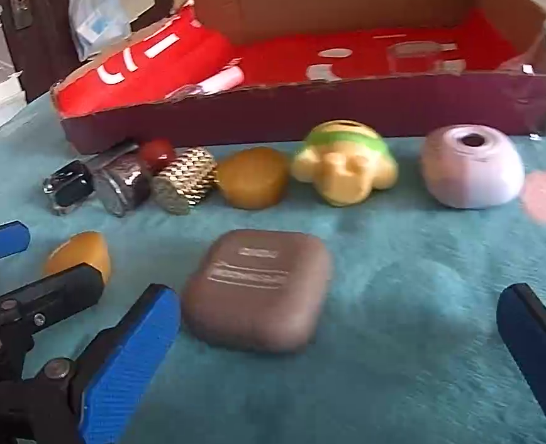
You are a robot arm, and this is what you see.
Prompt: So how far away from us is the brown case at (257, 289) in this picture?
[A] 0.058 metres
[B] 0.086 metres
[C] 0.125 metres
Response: C

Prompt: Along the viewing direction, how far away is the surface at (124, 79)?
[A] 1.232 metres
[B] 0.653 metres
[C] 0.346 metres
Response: C

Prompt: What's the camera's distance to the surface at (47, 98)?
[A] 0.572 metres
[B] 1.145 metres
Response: A

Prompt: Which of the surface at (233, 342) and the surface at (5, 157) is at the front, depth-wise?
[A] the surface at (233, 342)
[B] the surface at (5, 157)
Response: A

